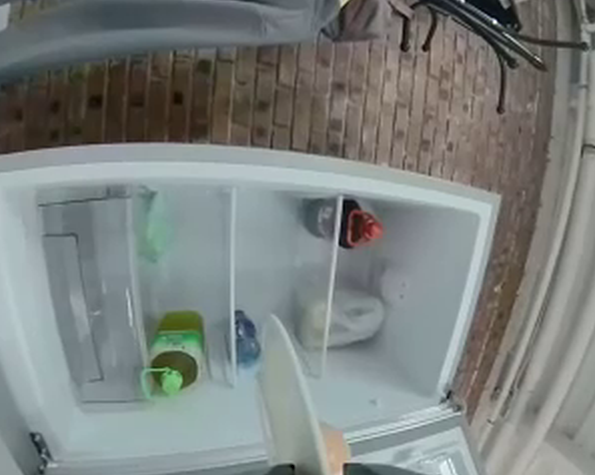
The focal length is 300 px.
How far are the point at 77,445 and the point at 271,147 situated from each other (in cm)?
89.4

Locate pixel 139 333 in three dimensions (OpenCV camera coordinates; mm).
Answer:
(-289, 161, 496)

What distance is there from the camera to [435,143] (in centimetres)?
110.8

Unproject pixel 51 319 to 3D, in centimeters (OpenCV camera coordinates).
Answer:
(-41.9, 11.4, 42.5)

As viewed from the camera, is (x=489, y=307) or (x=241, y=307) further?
(x=489, y=307)

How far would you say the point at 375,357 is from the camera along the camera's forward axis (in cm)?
73.5

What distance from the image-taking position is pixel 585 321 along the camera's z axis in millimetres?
993

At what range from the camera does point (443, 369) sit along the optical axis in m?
0.56

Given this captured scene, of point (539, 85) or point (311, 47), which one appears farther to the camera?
point (539, 85)

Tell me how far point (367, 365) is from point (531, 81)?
1540mm

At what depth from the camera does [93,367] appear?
17.86 inches

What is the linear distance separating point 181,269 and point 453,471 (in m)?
0.79

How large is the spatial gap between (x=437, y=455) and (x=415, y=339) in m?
0.28

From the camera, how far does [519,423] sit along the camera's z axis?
1.22 m

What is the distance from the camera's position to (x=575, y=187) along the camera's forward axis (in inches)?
44.10

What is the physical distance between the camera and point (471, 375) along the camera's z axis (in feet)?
4.68

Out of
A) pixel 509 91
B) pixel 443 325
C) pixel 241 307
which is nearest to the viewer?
pixel 443 325
